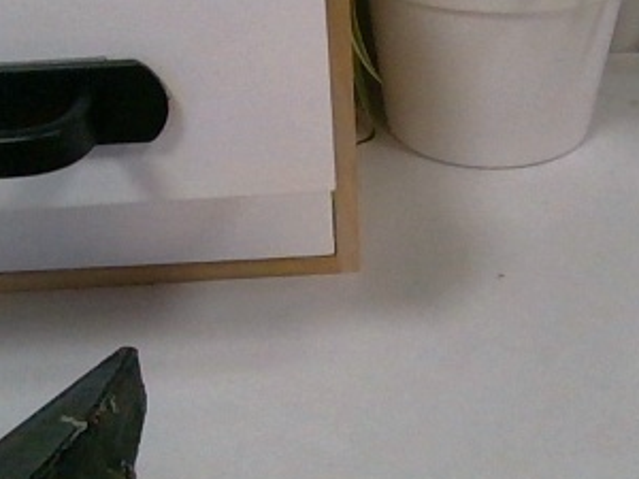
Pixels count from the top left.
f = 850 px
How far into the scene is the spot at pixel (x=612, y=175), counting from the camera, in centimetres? 52.8 centimetres
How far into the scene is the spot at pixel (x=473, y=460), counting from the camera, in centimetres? 34.8 centimetres
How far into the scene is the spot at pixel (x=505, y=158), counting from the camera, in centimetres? 53.0 centimetres
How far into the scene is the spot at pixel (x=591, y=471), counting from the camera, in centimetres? 33.8 centimetres
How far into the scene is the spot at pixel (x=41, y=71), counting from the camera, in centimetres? 26.0 centimetres
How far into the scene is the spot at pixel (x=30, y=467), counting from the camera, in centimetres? 8.1 centimetres
